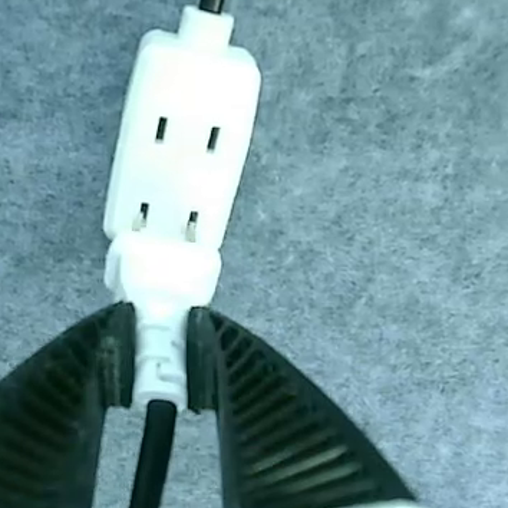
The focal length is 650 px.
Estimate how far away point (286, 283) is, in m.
0.18
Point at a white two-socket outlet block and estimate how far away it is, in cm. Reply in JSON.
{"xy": [195, 85], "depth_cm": 13.5}
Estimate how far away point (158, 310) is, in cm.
13.6
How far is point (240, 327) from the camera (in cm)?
12.4
